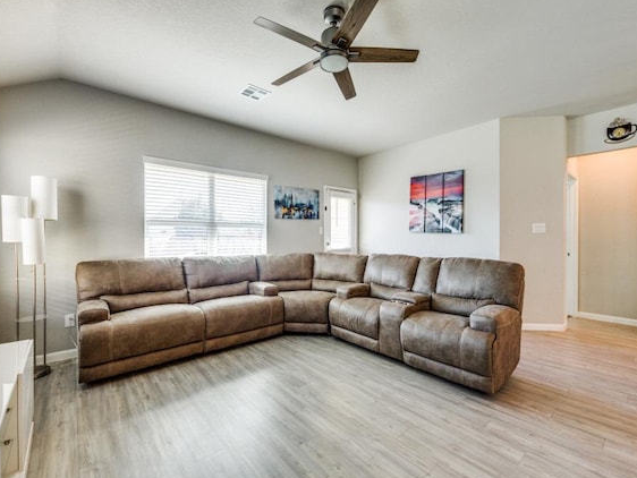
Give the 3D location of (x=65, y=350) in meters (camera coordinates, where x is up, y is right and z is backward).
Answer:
(-1.14, -2.60, -2.98)

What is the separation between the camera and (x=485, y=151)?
13.6 feet

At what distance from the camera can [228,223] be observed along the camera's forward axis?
4250mm

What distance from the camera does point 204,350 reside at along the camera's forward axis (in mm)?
2983

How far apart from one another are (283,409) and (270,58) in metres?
2.90

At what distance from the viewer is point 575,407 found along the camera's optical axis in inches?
83.3

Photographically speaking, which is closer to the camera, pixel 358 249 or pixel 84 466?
pixel 84 466

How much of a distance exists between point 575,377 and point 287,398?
253 centimetres

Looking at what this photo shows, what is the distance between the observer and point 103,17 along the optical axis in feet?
6.91

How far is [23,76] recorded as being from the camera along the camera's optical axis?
2.72m

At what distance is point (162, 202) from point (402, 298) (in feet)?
10.2

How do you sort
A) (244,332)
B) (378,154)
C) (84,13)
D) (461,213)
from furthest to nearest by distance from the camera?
1. (378,154)
2. (461,213)
3. (244,332)
4. (84,13)

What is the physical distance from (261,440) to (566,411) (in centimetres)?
213

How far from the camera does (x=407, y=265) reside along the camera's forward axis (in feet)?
11.6

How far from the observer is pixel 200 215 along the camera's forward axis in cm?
398

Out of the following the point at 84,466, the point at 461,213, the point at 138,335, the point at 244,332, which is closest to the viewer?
the point at 84,466

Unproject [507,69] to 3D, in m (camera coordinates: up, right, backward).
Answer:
(1.63, 1.81, -2.78)

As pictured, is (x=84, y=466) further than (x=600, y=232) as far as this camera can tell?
No

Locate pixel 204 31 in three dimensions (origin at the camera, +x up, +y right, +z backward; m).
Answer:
(1.62, -0.88, -2.26)

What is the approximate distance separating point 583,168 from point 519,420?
4.41 metres

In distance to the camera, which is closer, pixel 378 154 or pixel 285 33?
pixel 285 33

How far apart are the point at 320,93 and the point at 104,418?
3.49 metres

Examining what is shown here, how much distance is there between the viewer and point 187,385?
2.42 m
